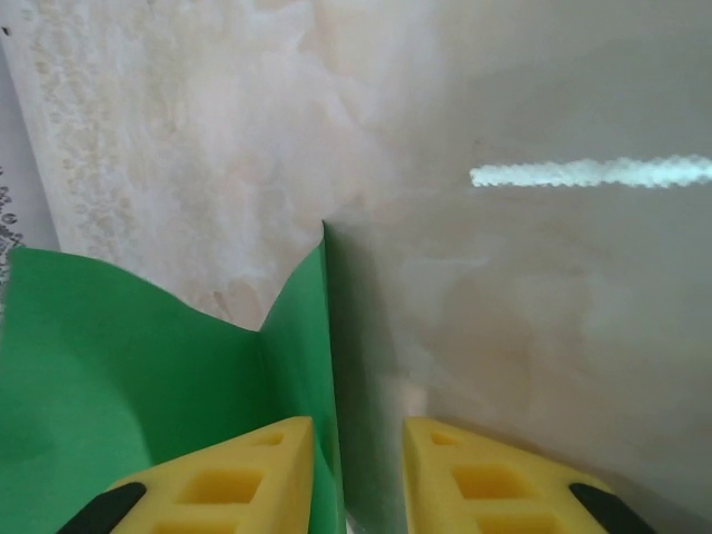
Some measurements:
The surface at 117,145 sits 23.3 centimetres from the camera.
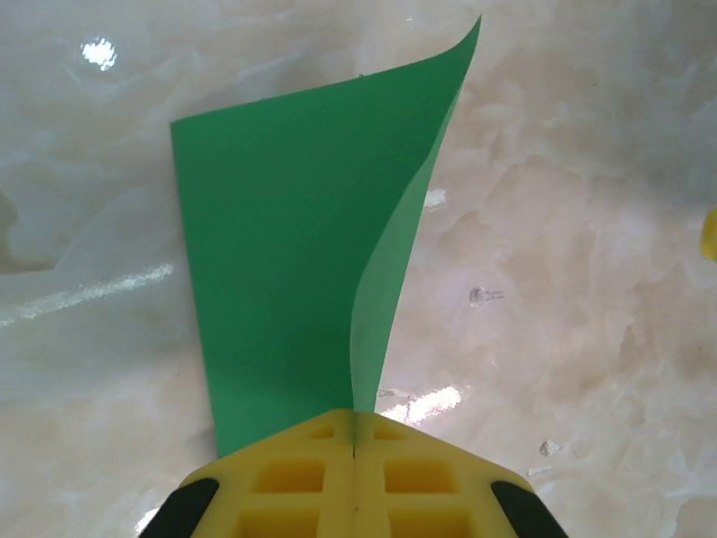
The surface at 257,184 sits 13.5 centimetres from the camera.
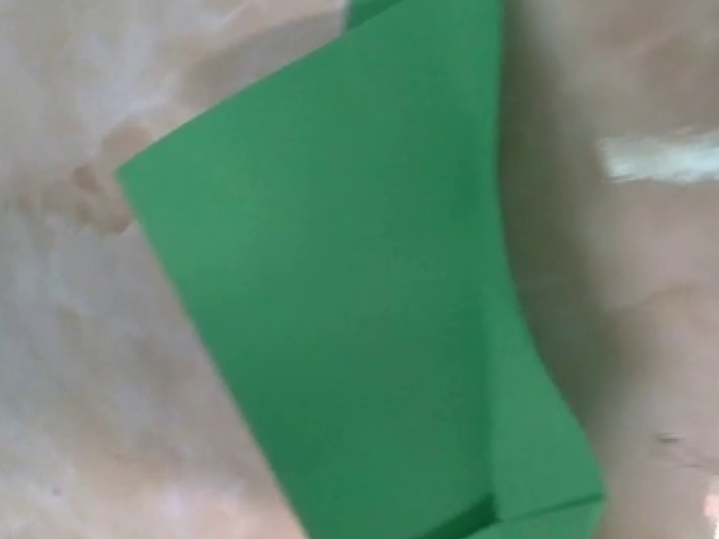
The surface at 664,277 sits 13.2 centimetres from the camera.
